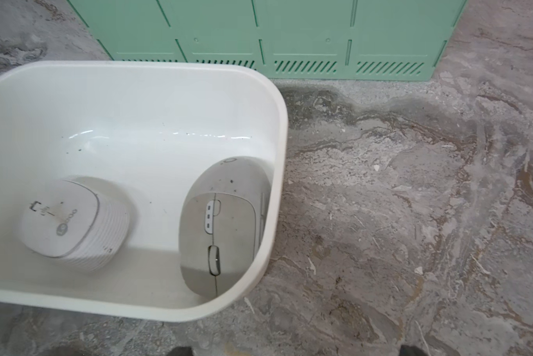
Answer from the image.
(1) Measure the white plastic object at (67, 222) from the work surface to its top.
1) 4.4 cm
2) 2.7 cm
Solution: 1) 4.4 cm
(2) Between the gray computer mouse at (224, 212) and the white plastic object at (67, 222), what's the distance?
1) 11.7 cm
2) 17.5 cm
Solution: 1) 11.7 cm
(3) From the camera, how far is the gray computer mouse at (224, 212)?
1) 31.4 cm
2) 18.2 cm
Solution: 2) 18.2 cm
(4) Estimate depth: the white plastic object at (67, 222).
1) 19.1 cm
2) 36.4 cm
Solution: 1) 19.1 cm
